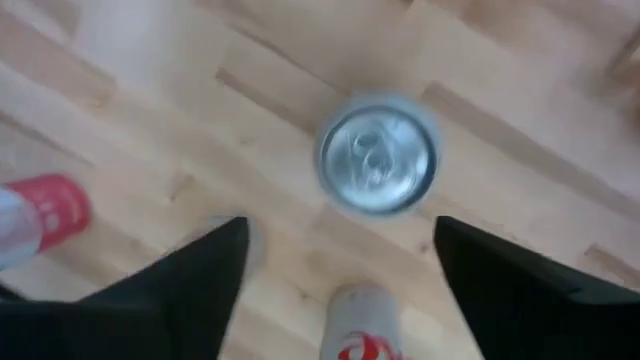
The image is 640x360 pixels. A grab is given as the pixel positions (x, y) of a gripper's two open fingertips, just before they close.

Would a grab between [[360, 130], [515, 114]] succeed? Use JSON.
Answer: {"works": false, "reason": "finger_hits_object"}

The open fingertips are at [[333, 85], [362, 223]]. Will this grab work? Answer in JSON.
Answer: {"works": true}

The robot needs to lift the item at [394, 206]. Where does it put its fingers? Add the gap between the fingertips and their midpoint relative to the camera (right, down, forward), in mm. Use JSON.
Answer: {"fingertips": [[304, 163], [448, 141]], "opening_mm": 79, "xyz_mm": [31, -14, 179]}

